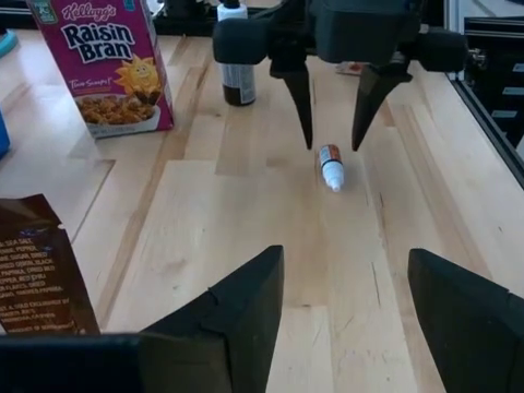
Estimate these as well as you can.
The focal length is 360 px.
Looking at this wrist camera image, in which direction, left or right, would the Raisin Bran box near (106, 66) have to be shifted to sit in line with the gripper?

right

Can you tell me which way the gripper should slide sideways to avoid the dark bottle near (239, 80)?

right

To move toward the dark bottle near (239, 80), should the gripper go up or down in the image?

up

